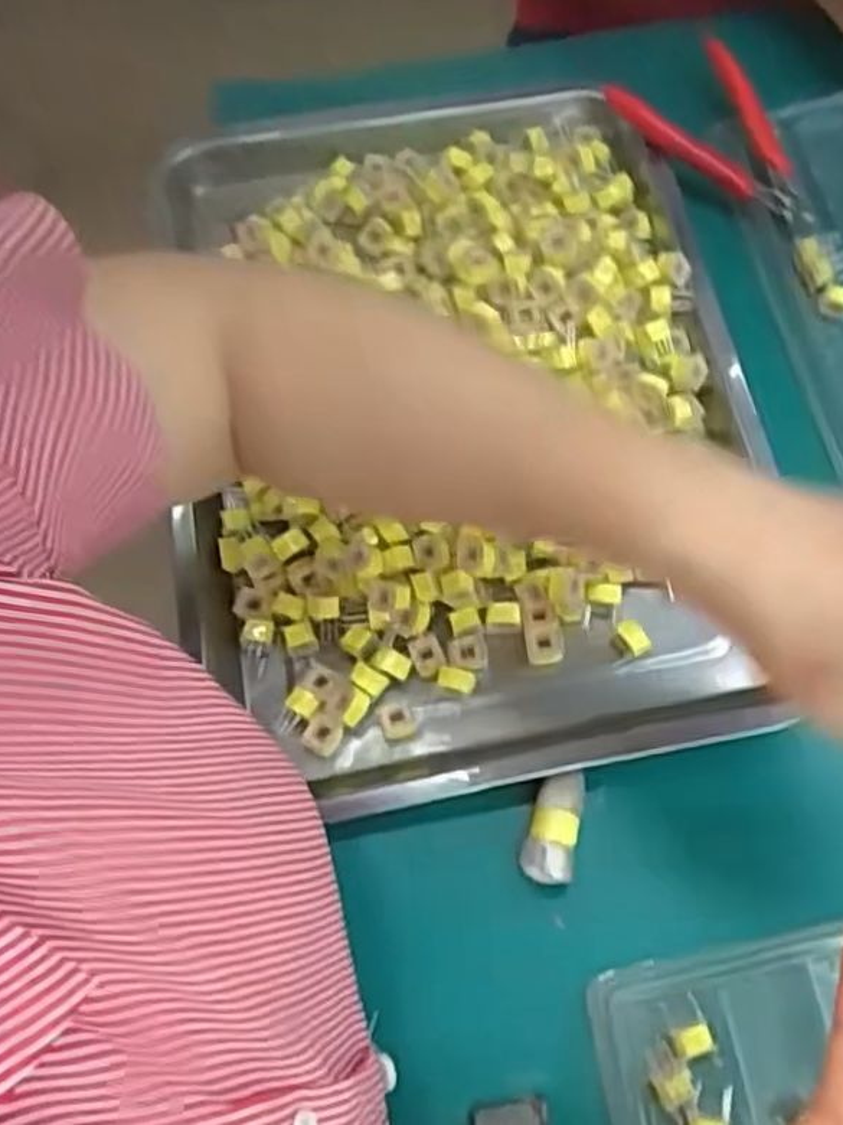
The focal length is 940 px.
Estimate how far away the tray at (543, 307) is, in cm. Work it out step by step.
Opposite edges: (475, 100), (475, 792)
Physical size ≈ 34.3 cm
Size in the image = 792 - 100 = 692 px
Distance = focal length * physical size / size in the image = 940 * 34.3 / 692 = 46.6 cm
